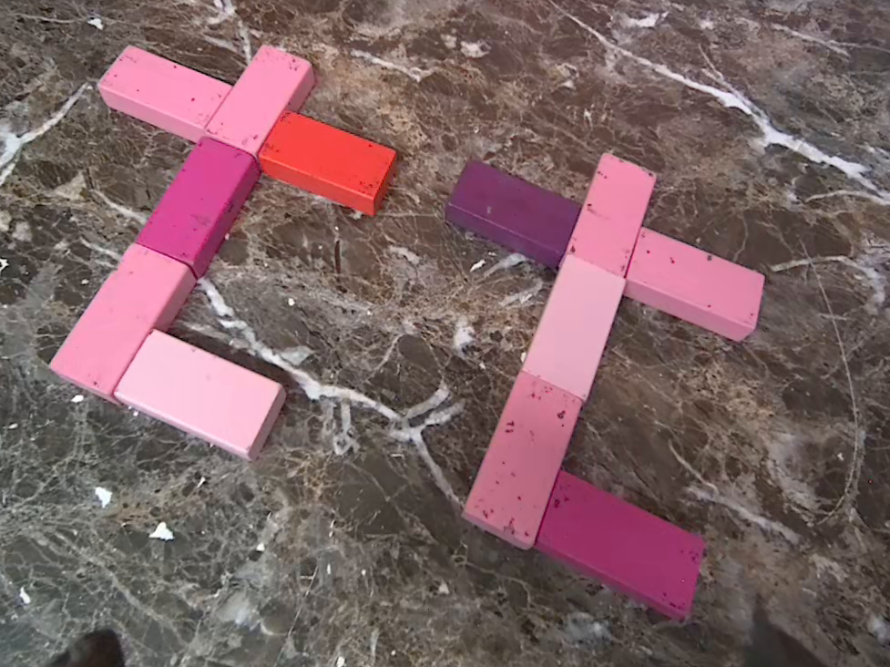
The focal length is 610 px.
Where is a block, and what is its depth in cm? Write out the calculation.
Location: (197, 391)
Edge pixels: (132, 361), (271, 425)
Size in the image = √((271 - 132)² + (425 - 361)²) = 153 px
Real size ≈ 6.3 cm
Distance from the camera = focal length × real size / size in the image = 610 × 6.3 / 153 = 25.1 cm
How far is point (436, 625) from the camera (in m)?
0.232
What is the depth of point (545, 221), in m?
0.291
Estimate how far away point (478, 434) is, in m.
0.263
